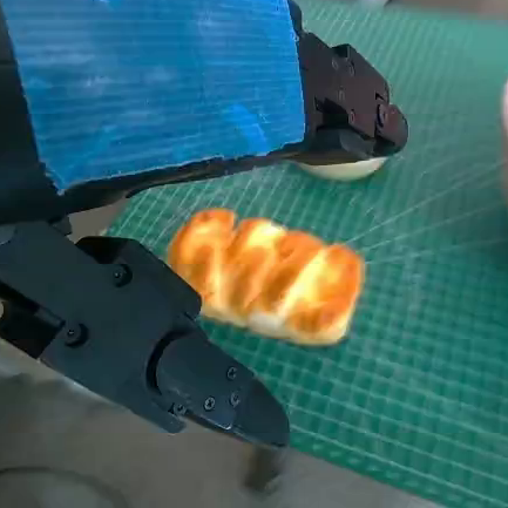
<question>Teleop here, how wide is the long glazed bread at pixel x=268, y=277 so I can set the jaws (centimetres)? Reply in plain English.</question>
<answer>Probably around 6.0 cm.</answer>
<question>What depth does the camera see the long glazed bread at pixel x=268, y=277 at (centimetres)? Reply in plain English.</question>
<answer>Roughly 24.3 cm from the viewpoint.</answer>
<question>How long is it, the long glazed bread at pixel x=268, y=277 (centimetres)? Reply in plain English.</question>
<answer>Probably 10.8 cm.</answer>
